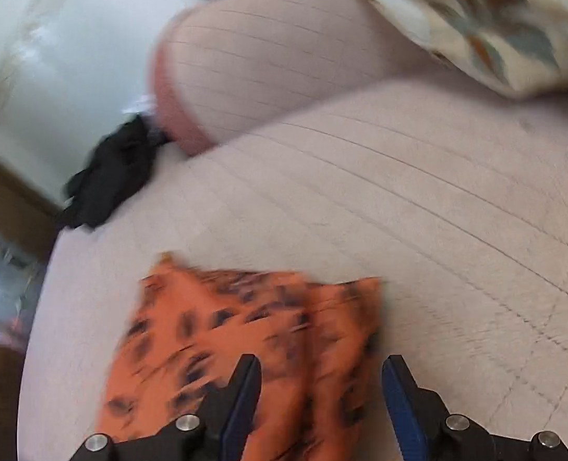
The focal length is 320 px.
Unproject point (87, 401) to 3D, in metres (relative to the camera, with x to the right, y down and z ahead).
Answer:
(-0.271, 0.213, 0.327)

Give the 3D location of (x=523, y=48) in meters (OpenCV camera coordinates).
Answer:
(0.200, -0.173, 0.191)

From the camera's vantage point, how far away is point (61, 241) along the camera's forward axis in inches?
29.54

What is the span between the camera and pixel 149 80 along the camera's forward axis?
20.34 inches

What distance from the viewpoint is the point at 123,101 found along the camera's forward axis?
0.83m

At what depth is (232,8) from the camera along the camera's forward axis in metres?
0.40

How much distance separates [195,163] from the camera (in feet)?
1.61

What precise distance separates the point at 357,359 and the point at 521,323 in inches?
4.19

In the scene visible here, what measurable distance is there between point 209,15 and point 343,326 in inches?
19.35

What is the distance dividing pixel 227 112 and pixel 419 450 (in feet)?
1.66

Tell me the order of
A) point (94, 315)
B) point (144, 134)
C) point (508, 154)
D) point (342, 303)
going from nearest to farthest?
1. point (342, 303)
2. point (508, 154)
3. point (94, 315)
4. point (144, 134)

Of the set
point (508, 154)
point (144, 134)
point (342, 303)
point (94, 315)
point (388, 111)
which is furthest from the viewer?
point (144, 134)

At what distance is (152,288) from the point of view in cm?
26.2

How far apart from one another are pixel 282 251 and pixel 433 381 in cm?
16.7

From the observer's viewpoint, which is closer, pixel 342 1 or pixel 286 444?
pixel 286 444

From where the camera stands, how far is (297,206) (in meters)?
0.31

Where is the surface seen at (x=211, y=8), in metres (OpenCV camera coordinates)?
(-0.124, -0.359, 0.418)

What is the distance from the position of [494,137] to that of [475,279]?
141mm

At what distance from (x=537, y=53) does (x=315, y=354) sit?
0.30 m

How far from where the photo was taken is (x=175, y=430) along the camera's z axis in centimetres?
6.8

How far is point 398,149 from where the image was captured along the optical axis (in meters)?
0.28

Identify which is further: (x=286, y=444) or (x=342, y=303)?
(x=342, y=303)

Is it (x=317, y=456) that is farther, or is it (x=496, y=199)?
(x=496, y=199)
